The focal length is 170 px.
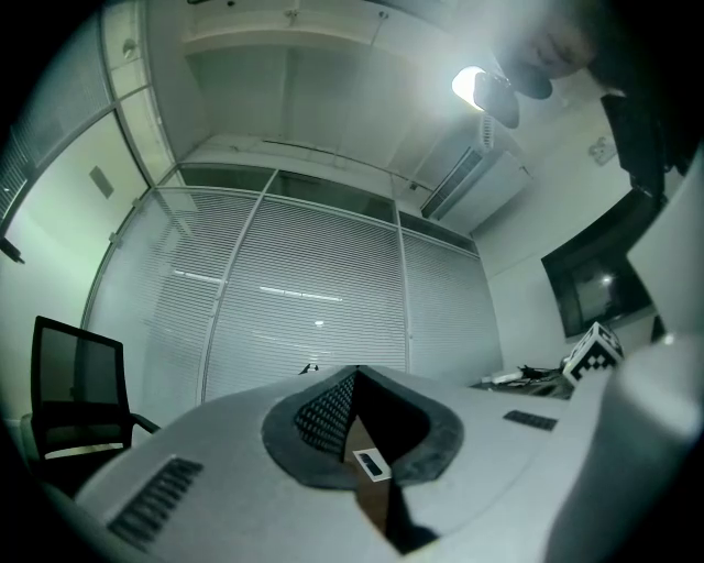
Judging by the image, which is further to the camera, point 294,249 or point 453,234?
point 453,234

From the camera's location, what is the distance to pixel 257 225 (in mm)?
1104

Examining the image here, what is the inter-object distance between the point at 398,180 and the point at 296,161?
4.242 feet

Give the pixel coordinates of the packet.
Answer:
[371,466]

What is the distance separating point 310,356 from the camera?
90.0cm

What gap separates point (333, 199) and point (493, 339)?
7.150 feet

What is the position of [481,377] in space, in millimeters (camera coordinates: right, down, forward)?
(1165, 886, 1198)

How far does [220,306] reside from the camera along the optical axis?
0.828 metres

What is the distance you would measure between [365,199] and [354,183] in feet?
0.853

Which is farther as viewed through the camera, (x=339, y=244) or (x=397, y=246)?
(x=397, y=246)

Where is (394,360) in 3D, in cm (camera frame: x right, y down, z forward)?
(26.3, 53.0, 105.6)

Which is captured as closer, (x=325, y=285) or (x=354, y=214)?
(x=325, y=285)

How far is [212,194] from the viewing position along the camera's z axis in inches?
42.24

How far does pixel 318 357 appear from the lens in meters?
0.910

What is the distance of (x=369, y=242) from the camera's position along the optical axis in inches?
54.11

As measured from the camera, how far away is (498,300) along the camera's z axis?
1552mm

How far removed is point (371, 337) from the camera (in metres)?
1.067

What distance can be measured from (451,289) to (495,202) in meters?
1.175
